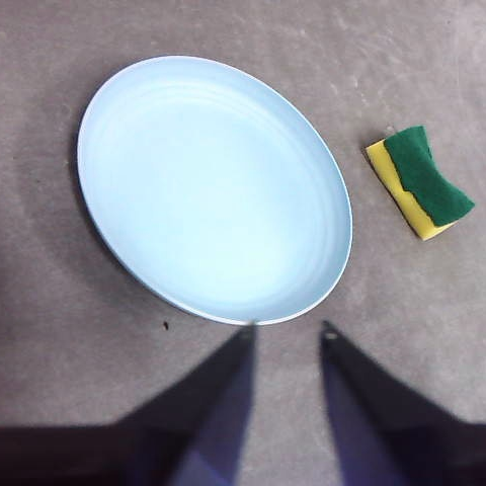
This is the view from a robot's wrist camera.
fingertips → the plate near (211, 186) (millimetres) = 215
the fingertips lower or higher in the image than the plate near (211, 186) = lower
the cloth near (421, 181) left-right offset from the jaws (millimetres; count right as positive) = 126
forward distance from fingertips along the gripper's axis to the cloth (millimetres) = 313
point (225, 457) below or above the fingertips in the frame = below
